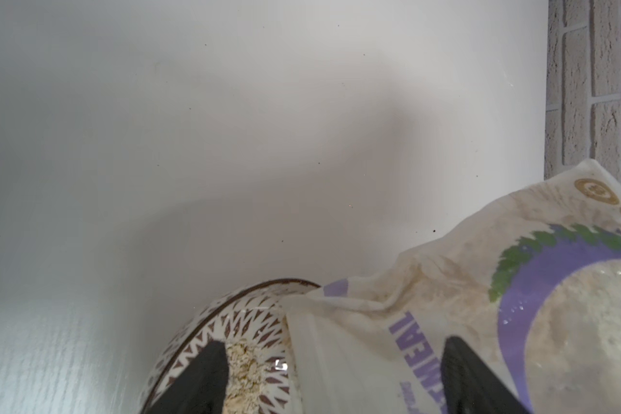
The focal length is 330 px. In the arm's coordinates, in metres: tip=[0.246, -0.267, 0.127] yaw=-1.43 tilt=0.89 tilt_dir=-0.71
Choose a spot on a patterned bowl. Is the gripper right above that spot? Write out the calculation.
Patterned bowl: pixel (233, 313)
Where the gripper would land: (234, 291)
Gap right in the picture ≈ -0.001 m
Gap up in the picture ≈ -0.008 m
Picture right, in the arm's axes = (cos(yaw), sin(yaw)) = (cos(-1.43), sin(-1.43)) = (0.140, -0.990)
Picture up, in the arm's axes = (-sin(yaw), cos(yaw)) = (0.990, 0.140)
Move = gap right · picture right + gap up · picture up = -0.001 · (0.140, -0.990) + (-0.008) · (0.990, 0.140) = (-0.008, 0.000) m
Target = tip + move = (0.246, -0.267) + (-0.008, 0.000) = (0.238, -0.267) m
Distance to move = √((-0.008)² + 0.000²) = 0.008 m
Lined up (within 0.02 m)? 0.008 < 0.02, so yes
